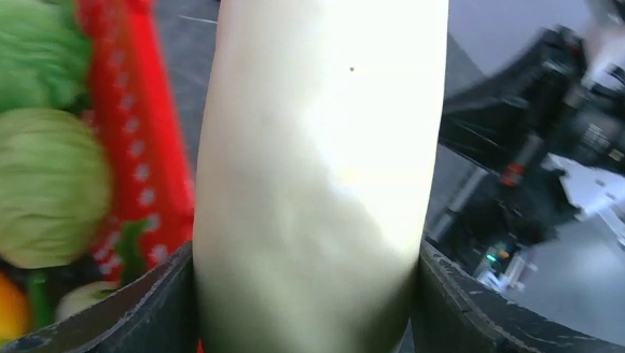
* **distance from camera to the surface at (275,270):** 11 centimetres
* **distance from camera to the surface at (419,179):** 12 centimetres
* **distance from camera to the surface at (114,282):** 29 centimetres
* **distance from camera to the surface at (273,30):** 11 centimetres
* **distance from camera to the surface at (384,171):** 11 centimetres
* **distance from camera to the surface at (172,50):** 54 centimetres
